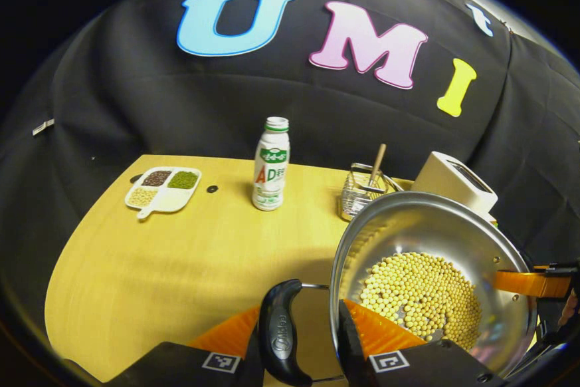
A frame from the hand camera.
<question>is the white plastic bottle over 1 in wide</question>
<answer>Yes.</answer>
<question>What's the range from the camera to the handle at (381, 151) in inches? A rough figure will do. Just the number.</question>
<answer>18</answer>
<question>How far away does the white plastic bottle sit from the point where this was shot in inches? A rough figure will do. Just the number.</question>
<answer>14</answer>
